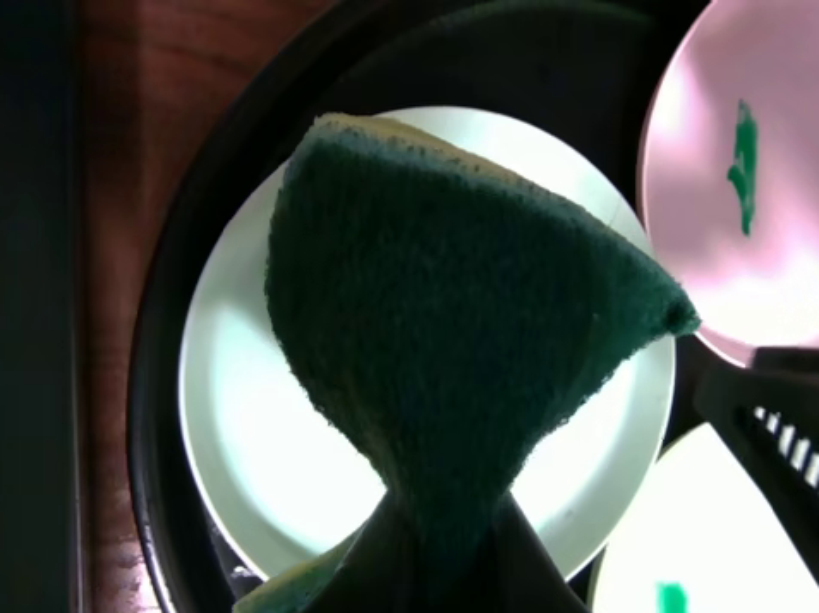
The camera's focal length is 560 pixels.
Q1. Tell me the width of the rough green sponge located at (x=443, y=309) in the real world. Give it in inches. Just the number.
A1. 2.1

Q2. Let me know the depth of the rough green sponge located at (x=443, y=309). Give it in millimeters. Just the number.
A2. 76

